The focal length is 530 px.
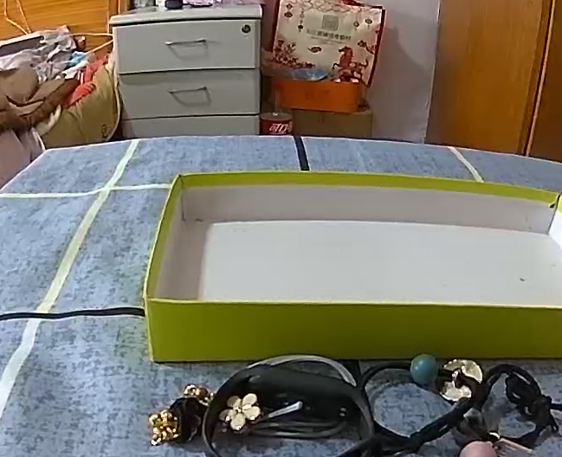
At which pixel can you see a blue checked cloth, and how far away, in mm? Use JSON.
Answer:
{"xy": [62, 401], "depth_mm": 205}

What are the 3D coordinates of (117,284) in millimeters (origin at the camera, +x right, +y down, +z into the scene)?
(-90, 29, 284)

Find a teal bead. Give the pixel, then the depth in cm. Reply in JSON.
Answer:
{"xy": [424, 369], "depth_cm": 21.7}

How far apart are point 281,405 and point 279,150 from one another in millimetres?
323

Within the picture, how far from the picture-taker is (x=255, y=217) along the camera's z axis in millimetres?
356

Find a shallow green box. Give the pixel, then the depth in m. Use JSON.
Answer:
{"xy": [401, 330], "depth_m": 0.226}

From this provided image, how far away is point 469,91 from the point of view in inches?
57.95

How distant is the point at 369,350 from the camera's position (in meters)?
0.23

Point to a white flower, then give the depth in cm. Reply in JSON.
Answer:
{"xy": [243, 412], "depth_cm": 18.9}

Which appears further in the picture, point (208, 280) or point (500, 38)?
point (500, 38)

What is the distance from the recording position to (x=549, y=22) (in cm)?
101.3

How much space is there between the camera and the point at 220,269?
0.30 meters

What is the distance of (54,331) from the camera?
0.24m

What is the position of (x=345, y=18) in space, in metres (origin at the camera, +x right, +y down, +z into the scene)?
(0.206, -0.697, 1.643)

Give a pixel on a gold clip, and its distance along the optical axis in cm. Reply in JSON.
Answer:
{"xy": [169, 420], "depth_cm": 18.7}

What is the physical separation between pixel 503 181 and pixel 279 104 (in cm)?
129.8

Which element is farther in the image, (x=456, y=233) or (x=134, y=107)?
(x=134, y=107)

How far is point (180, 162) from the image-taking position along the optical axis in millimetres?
457

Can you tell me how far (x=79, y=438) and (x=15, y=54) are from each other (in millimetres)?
1550

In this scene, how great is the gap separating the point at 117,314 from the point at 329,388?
0.12 meters

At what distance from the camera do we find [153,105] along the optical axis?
143.6cm

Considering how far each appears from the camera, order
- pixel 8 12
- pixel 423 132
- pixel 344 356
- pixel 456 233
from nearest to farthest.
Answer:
pixel 344 356 → pixel 456 233 → pixel 8 12 → pixel 423 132
